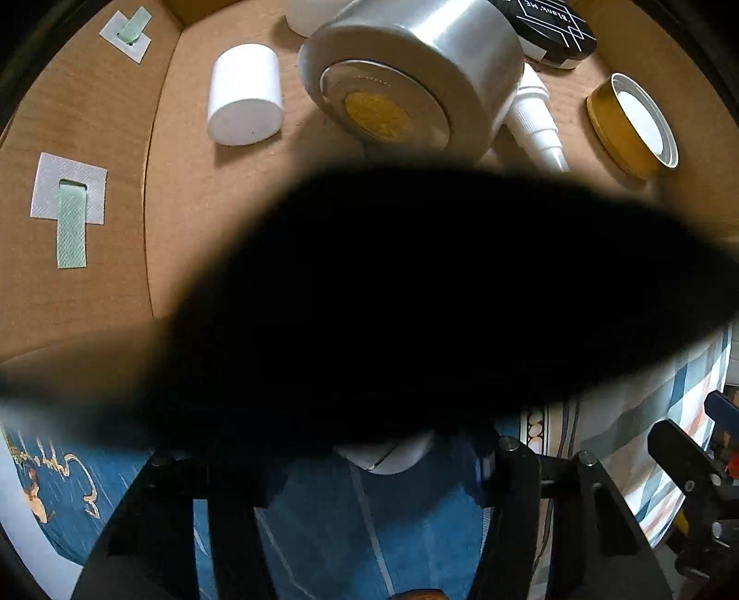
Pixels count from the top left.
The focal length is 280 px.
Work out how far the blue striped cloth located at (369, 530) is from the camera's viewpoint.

About 4.3 in from the camera.

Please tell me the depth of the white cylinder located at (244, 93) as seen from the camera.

I'd say 2.9 in.

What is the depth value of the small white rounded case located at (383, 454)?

Maybe 3.9 in.

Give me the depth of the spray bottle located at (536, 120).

Close to 2.8 in.

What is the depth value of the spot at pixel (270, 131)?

About 3.6 in from the camera.

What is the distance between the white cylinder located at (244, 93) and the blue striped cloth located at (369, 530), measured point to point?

Just about 7.7 in.

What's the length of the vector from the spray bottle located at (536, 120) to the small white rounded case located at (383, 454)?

Around 5.4 in, point to point.

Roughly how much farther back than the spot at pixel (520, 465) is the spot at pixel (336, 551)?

Roughly 1.8 in farther from the camera.

